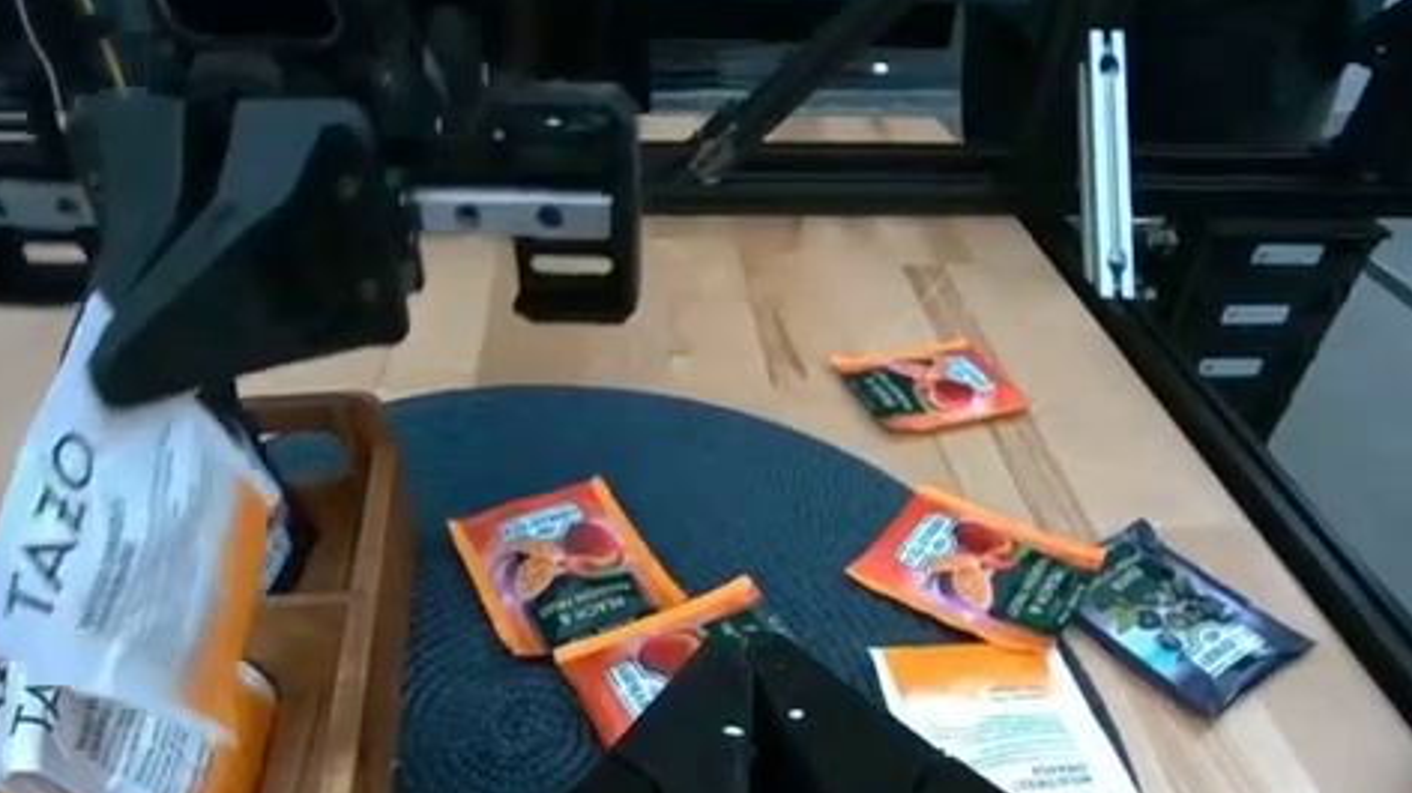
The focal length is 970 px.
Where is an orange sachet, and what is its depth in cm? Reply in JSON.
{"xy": [991, 576], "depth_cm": 35.6}
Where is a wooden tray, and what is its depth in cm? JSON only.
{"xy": [333, 626], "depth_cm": 28.7}
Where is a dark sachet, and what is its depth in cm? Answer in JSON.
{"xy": [1177, 623], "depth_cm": 34.3}
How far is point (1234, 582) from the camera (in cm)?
36.7
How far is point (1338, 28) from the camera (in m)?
0.626
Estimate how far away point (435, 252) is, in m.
0.554
